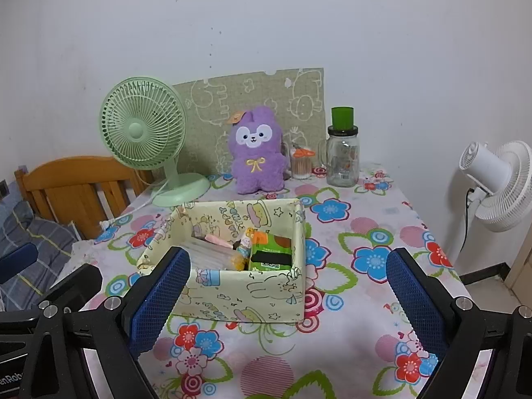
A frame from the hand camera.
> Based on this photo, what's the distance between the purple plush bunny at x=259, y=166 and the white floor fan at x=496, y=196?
66.8 cm.
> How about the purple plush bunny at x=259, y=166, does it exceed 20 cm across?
No.
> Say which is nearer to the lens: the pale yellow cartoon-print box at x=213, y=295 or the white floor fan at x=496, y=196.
The pale yellow cartoon-print box.
